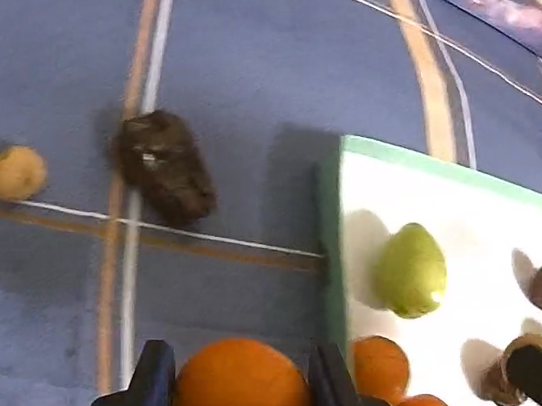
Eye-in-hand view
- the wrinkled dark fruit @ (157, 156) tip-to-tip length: 5.5 cm.
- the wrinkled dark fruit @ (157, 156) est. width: 3.5 cm.
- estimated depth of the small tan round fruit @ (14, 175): 19.5 cm.
